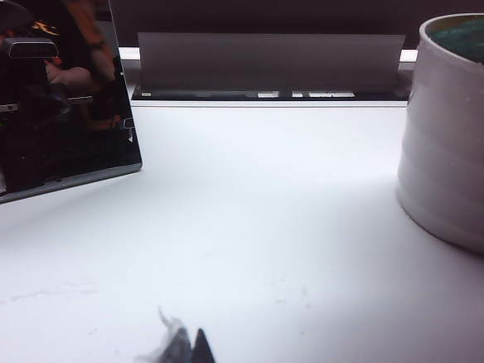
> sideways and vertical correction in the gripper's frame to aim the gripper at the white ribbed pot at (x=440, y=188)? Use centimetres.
right by 15.7 and down by 4.6
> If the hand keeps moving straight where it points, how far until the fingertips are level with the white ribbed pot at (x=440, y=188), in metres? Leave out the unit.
0.170
